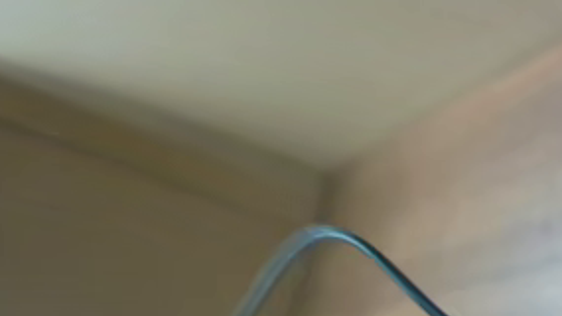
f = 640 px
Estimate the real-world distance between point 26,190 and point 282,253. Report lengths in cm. 44.1cm.
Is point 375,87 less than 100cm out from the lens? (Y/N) Y.
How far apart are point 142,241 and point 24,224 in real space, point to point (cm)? 19.0cm.
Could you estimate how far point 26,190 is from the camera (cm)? 100.4cm.
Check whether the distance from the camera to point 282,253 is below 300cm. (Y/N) Y.
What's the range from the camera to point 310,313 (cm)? 103.6cm.
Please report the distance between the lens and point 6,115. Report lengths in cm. 102.5cm.
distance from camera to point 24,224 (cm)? 99.0cm.
